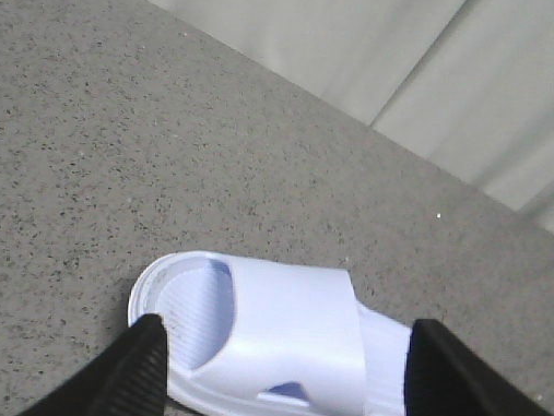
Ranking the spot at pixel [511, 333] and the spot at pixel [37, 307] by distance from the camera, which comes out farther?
The spot at pixel [511, 333]
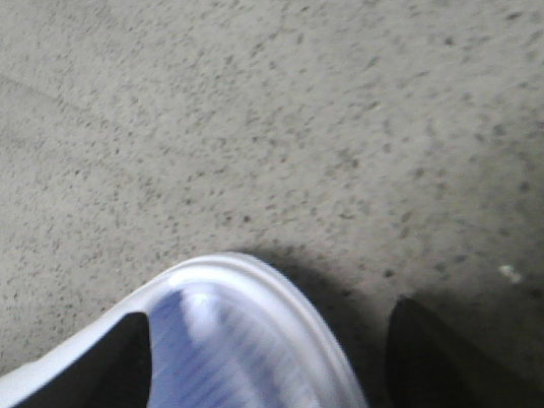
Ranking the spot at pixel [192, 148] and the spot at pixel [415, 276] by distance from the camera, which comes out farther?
The spot at pixel [192, 148]
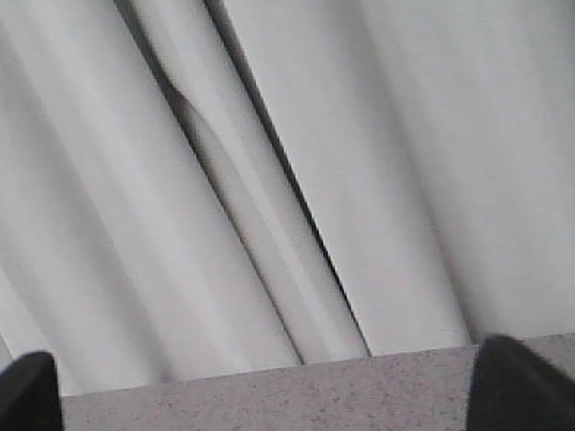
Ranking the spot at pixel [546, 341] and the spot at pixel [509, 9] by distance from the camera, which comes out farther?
The spot at pixel [546, 341]
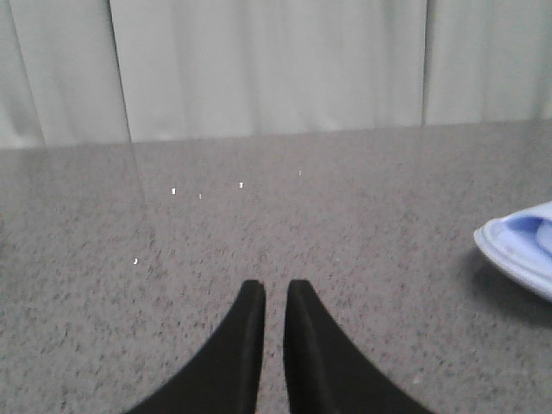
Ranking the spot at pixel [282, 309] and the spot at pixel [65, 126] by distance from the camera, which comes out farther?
The spot at pixel [65, 126]
